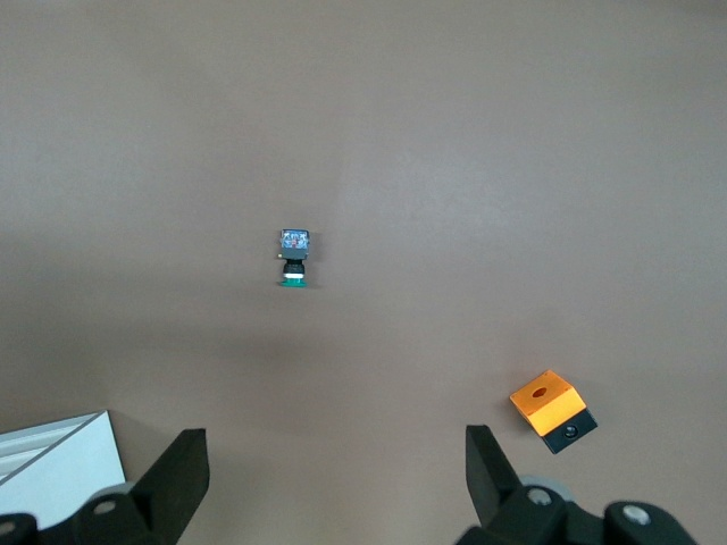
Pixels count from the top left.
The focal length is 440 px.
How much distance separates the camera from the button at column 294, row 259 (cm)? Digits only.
59.8
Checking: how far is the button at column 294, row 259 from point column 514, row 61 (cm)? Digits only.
40.1
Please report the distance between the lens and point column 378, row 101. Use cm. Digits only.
59.8
